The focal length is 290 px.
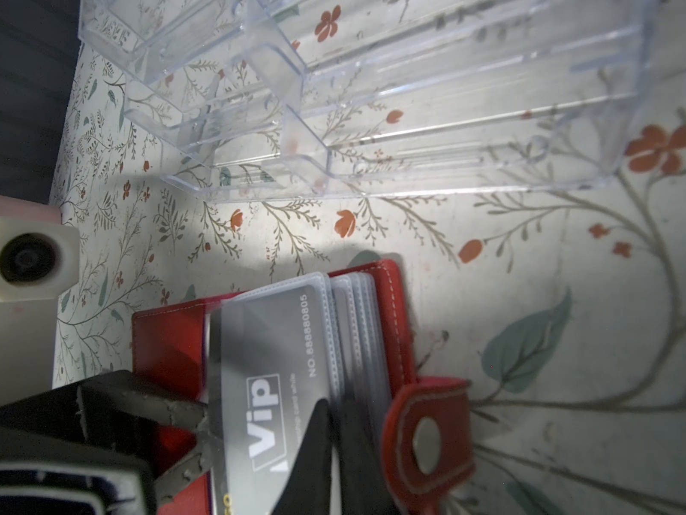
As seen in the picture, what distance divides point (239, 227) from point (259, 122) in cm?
5.8

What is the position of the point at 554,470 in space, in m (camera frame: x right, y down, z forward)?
(0.058, 0.054, 0.080)

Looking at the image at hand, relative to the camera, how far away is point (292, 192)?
146 millimetres

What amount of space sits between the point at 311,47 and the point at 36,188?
21.84 inches

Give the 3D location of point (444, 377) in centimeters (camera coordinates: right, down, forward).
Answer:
(3.3, 3.7, 9.6)

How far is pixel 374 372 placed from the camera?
91mm

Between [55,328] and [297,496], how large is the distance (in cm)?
13.6

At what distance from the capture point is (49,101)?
44.7cm

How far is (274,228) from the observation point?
0.495ft

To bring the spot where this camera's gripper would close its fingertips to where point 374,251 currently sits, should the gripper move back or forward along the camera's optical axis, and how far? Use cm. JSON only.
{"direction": "forward", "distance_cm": 2.2}

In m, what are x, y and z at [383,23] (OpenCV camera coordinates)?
(0.018, -0.097, 0.127)

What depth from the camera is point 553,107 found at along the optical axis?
8.9 centimetres

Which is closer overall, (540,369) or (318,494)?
(318,494)

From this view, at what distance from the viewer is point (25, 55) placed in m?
0.422

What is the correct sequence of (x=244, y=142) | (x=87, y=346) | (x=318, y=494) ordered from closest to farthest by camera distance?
1. (x=318, y=494)
2. (x=244, y=142)
3. (x=87, y=346)

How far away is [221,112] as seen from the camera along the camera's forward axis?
0.190m

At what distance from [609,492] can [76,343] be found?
0.406m

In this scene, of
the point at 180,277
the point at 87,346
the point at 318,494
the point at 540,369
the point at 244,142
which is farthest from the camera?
the point at 87,346

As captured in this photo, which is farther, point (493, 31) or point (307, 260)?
point (307, 260)

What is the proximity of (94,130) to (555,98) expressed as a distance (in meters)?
0.456

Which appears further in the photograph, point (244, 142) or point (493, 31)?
point (244, 142)

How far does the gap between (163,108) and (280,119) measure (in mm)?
152

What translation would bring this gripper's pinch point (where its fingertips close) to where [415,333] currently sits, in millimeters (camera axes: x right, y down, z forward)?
(26, -24, 9)

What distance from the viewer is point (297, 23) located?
159 mm

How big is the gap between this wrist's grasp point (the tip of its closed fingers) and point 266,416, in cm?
2.6

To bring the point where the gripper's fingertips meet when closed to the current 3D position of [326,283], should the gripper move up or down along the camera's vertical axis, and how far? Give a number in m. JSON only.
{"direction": "up", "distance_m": 0.042}

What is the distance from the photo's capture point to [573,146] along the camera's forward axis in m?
0.085
